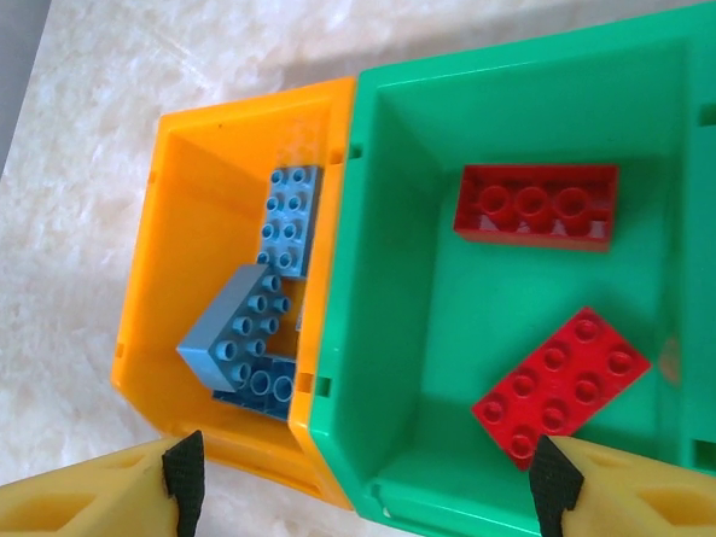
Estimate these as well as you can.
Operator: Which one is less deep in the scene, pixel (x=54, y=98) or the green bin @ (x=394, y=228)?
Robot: the green bin @ (x=394, y=228)
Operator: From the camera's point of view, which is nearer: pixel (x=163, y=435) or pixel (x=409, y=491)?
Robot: pixel (x=409, y=491)
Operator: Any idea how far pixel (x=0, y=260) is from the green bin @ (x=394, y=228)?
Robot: 471 millimeters
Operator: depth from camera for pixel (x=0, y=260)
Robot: 480 millimeters
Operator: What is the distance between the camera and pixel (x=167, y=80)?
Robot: 395 millimeters
